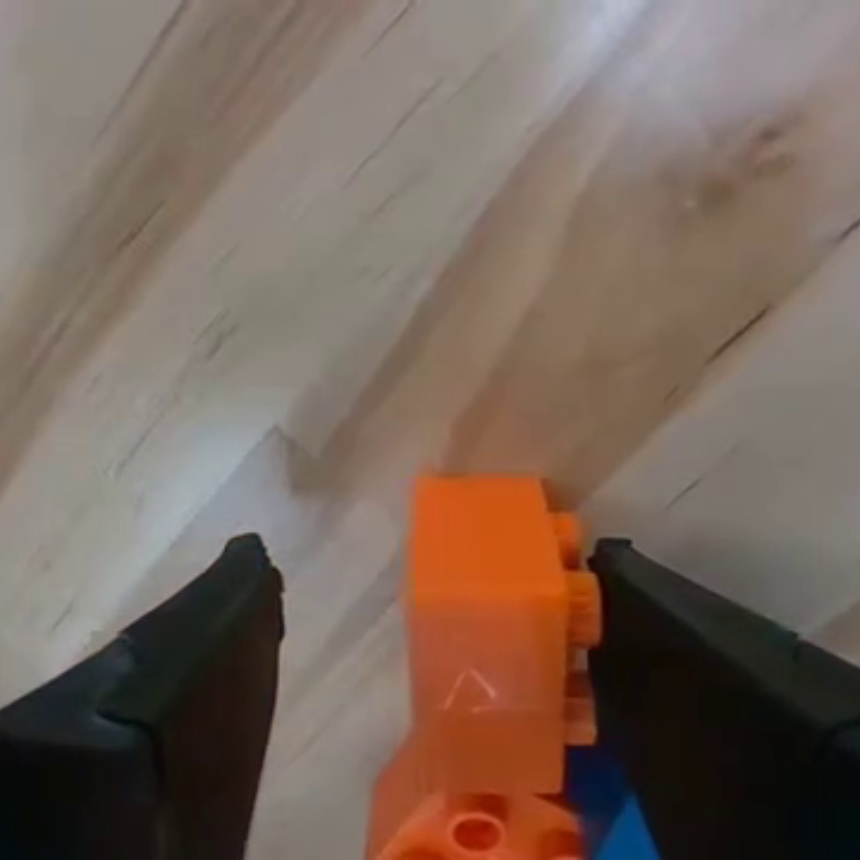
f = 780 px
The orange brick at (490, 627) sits 2.0 centimetres from the gripper's fingertips.
